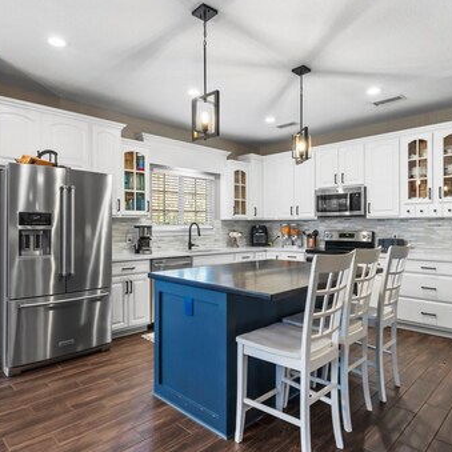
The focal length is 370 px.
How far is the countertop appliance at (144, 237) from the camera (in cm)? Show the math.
Edge pixels: (143, 224), (143, 254)
Actual size ≈ 38.8 cm
Size in the image = 254 - 224 = 30 px
Depth = focal length · actual size / size in the image = 370 · 38.8 / 30 = 478.5 cm
